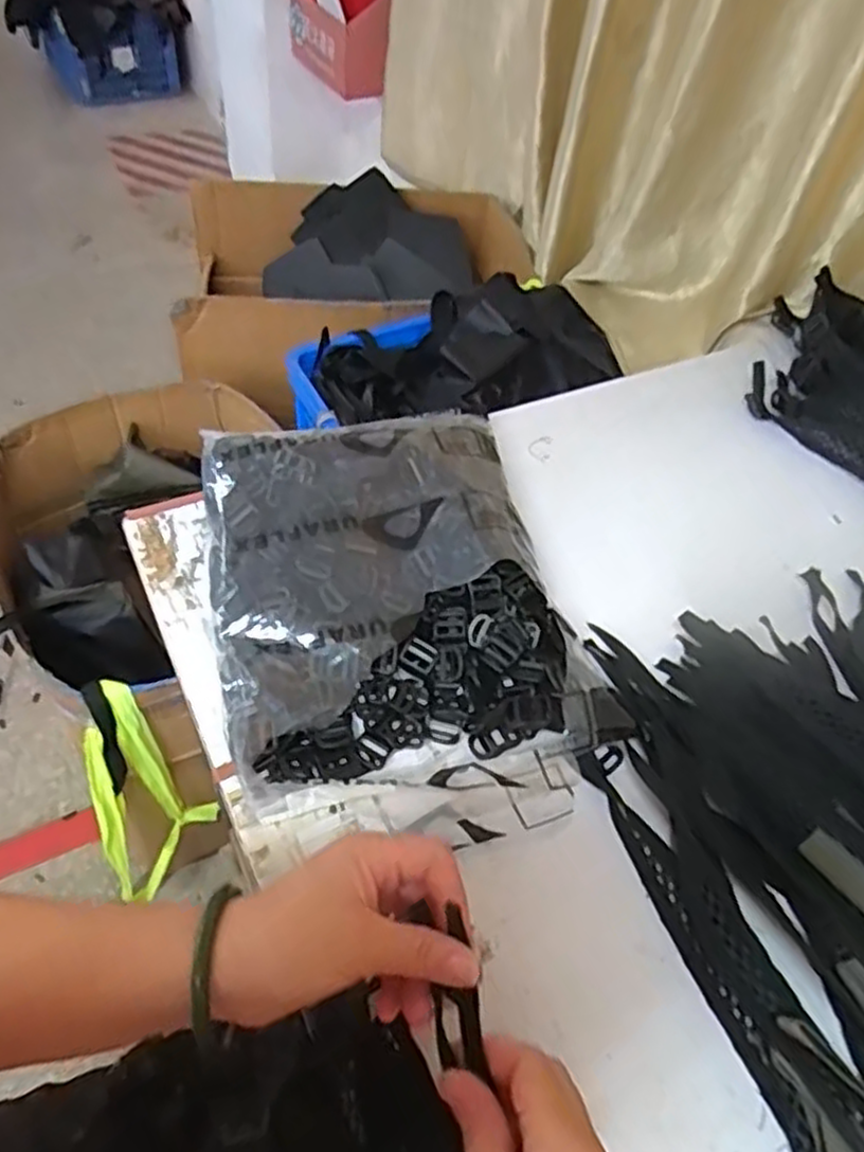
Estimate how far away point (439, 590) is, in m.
0.57
